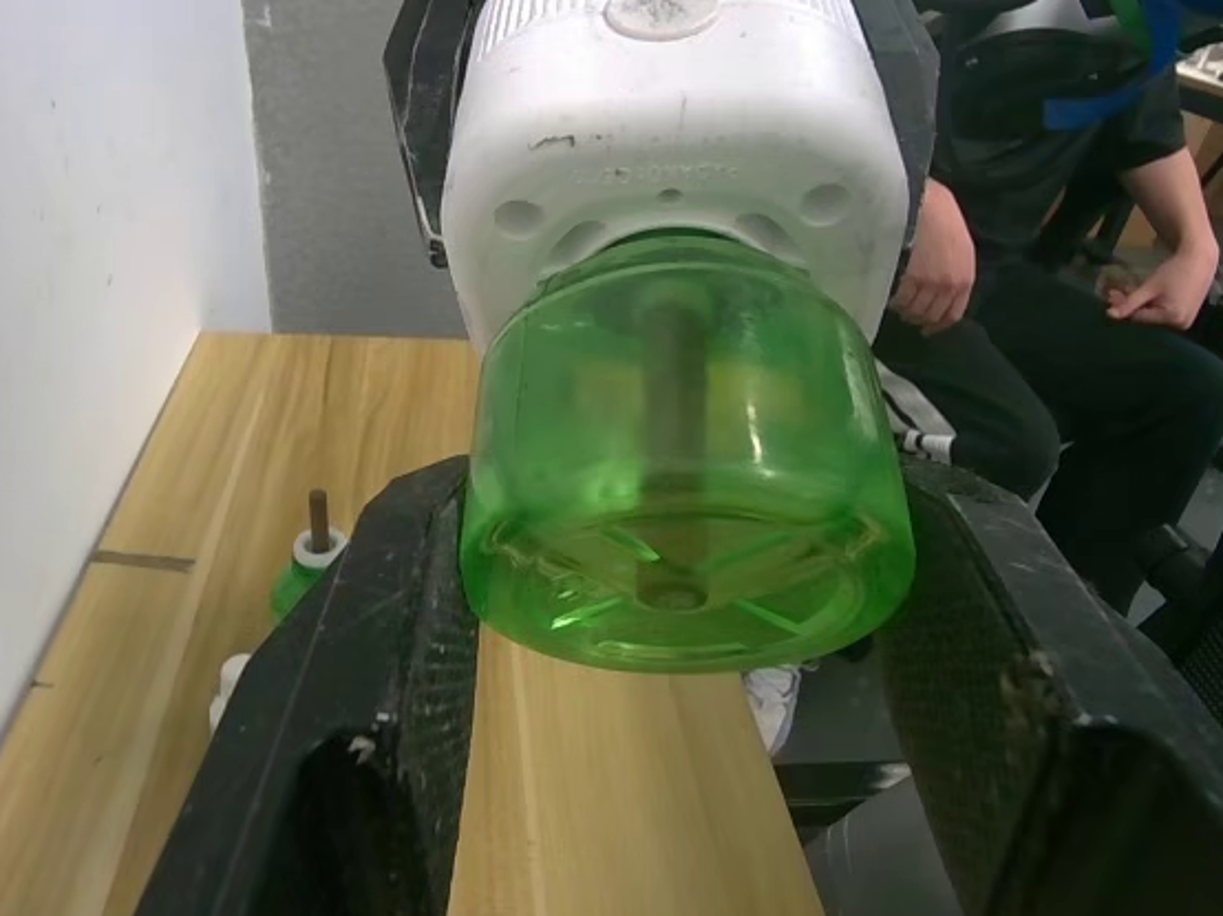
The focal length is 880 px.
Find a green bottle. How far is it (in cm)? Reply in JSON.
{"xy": [689, 508], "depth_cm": 7.0}
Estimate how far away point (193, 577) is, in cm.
38.3
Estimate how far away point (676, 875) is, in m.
0.29
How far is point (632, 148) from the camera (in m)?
0.09
